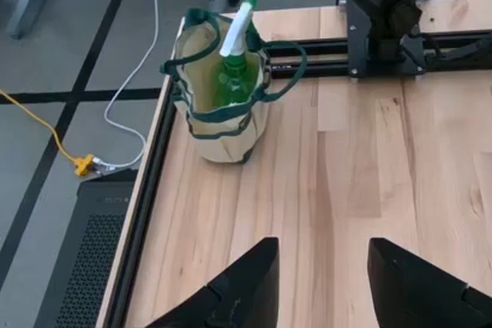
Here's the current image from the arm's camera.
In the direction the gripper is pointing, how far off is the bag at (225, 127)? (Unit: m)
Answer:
0.408
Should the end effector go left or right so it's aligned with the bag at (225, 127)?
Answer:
left
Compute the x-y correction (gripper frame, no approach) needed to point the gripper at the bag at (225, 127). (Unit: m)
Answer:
0.098 to the left, 0.040 down
